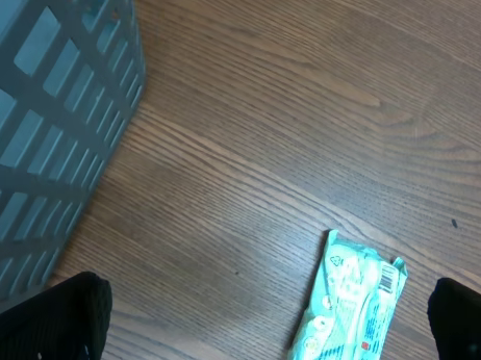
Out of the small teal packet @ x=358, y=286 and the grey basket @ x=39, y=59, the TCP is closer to the grey basket.
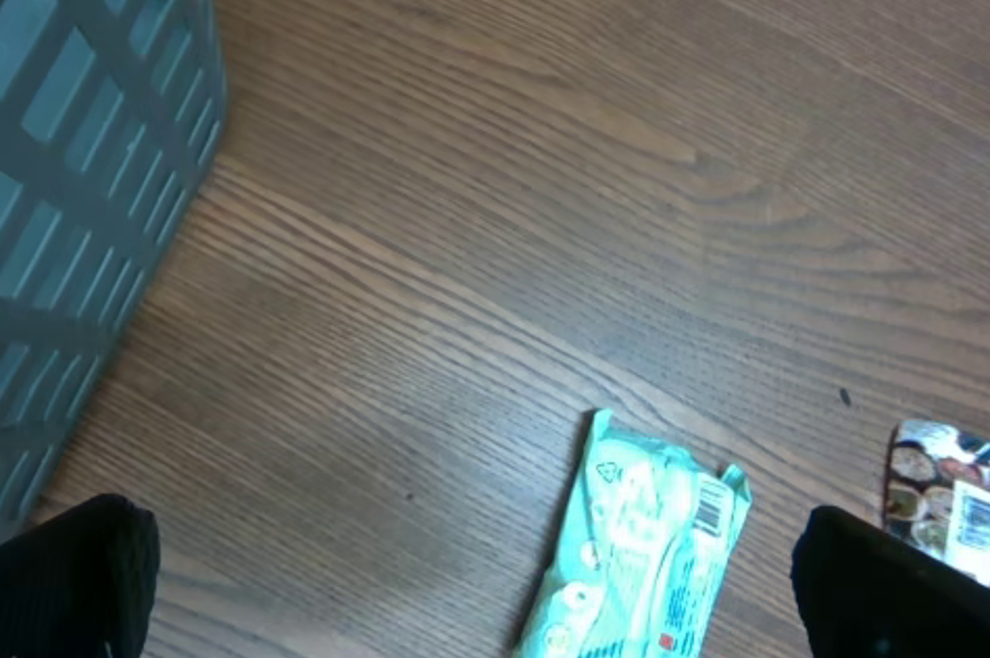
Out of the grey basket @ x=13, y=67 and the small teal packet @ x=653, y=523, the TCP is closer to the grey basket.
